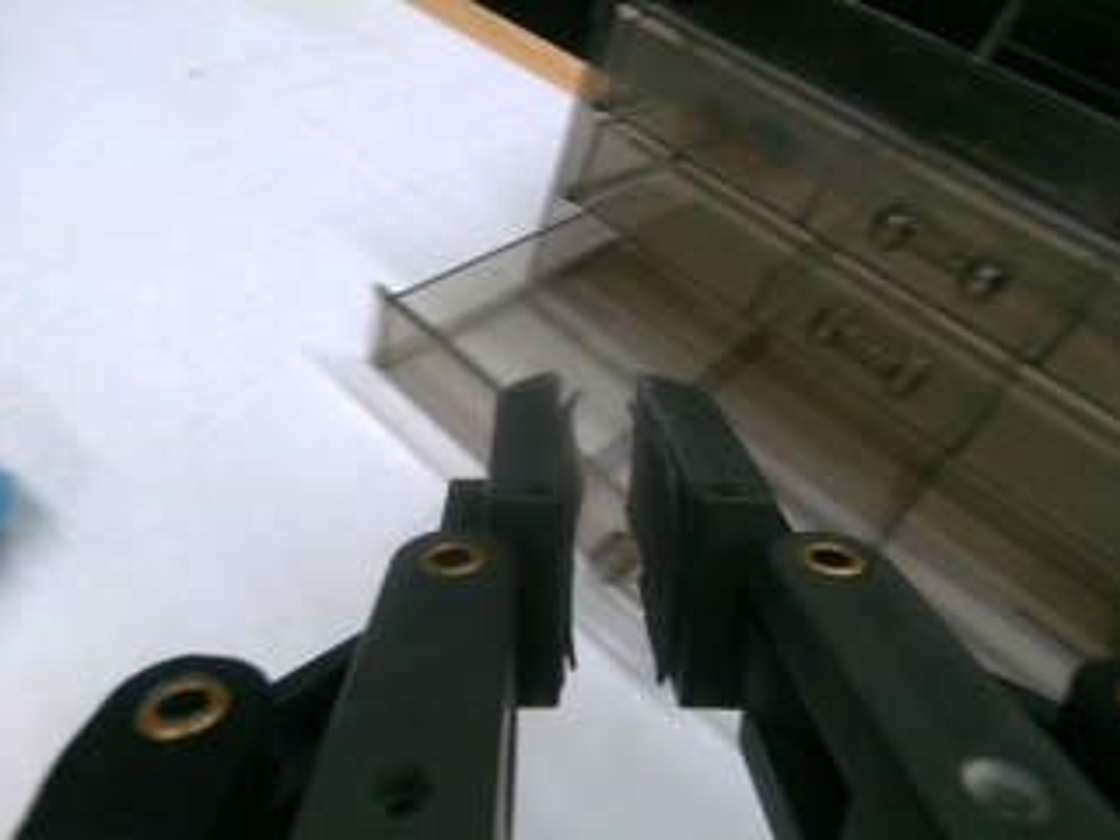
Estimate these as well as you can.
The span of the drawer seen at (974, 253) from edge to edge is three centimetres.
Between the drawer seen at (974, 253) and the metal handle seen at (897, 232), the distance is two centimetres.
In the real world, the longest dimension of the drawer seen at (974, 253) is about seven centimetres.
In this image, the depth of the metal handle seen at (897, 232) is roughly twenty centimetres.
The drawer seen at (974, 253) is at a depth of nineteen centimetres.
